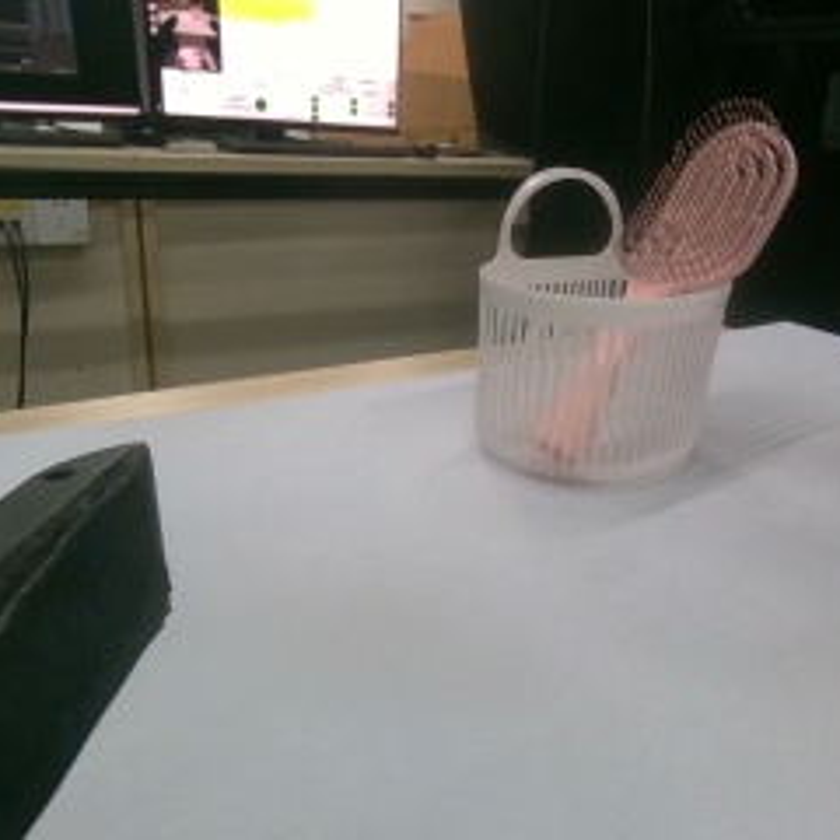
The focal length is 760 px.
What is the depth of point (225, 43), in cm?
165.5
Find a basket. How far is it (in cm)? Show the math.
Position in the image: (596, 358)
Opposite edges: (480, 306), (713, 355)
Apparent span = sqrt((713 - 480)^2 + (355 - 306)^2) = 238 px
True span: about 11.7 cm
Depth = focal length * true span / apparent span = 760 * 11.7 / 238 = 37.4 cm
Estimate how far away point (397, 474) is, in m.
0.367
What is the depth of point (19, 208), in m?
1.242
